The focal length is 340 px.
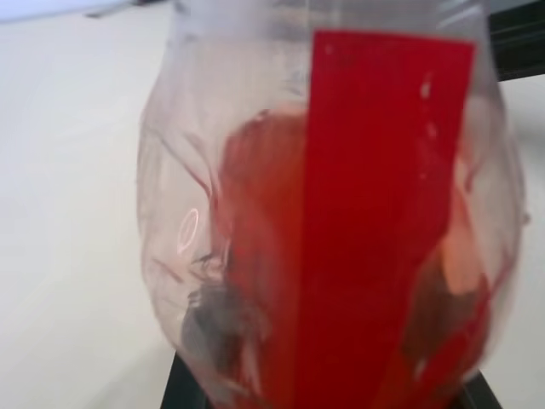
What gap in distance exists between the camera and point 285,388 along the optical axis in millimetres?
105

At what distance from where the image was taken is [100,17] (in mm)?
516

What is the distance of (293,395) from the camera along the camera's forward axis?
0.101 meters

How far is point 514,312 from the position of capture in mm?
161

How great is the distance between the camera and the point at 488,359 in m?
0.148
